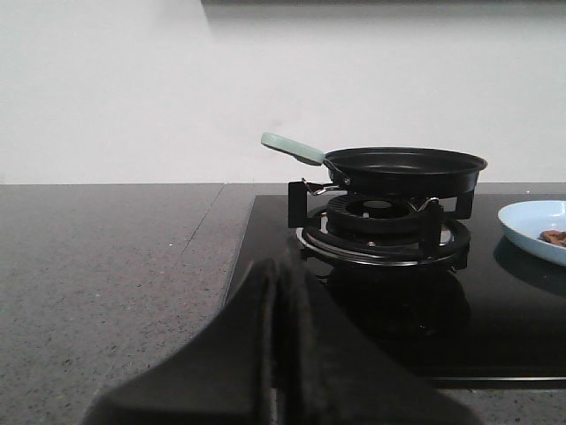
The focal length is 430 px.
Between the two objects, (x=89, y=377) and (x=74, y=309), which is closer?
(x=89, y=377)

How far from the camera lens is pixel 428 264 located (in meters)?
0.40

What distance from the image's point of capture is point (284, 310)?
0.356 ft

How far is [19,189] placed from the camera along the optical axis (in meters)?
0.72

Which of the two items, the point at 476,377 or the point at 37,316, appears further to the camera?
the point at 37,316

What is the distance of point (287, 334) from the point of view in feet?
0.32

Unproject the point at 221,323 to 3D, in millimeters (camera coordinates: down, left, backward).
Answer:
(25, 12, -83)

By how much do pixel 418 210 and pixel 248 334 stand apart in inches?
13.64

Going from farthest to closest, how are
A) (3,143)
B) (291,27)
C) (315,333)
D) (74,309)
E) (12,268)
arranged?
(3,143)
(291,27)
(12,268)
(74,309)
(315,333)

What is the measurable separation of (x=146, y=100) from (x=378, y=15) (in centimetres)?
39.1

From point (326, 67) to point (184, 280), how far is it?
0.44 meters

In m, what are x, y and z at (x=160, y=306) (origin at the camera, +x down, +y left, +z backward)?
(0.090, 0.098, -0.345)

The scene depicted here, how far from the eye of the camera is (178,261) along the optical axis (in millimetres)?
429

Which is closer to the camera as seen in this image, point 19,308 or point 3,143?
point 19,308

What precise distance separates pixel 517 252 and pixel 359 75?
380 millimetres

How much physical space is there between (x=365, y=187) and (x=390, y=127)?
34.9cm

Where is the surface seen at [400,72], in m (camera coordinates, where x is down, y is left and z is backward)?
(-0.193, -0.187, -0.698)

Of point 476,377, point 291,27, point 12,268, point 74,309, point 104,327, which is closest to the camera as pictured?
point 476,377

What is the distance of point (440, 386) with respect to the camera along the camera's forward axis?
0.25m

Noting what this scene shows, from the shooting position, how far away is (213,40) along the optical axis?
0.68 metres

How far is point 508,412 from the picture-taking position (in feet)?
0.76

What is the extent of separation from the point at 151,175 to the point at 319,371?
71.9cm

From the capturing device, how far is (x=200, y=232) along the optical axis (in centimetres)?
51.2
